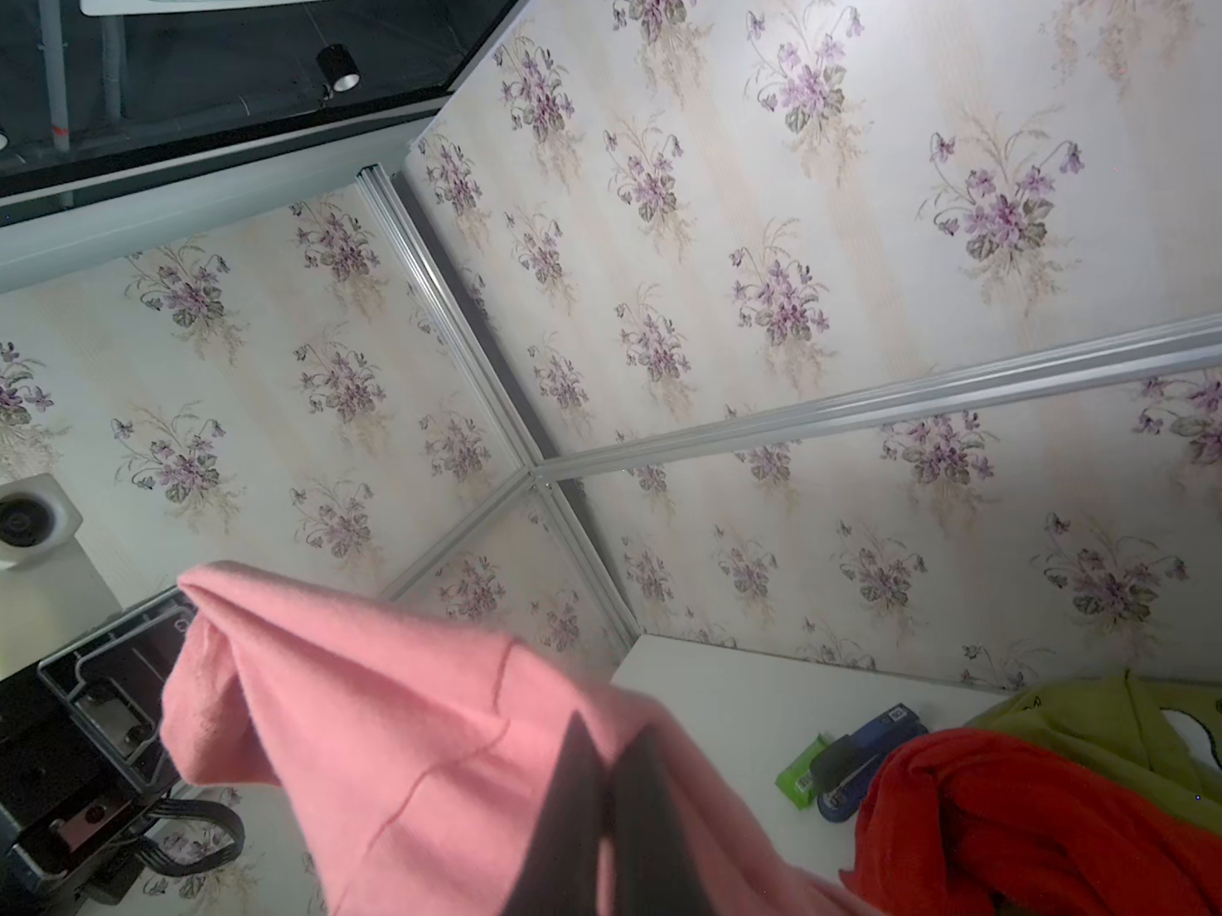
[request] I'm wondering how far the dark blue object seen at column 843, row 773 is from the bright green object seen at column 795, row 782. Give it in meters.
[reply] 0.077 metres.
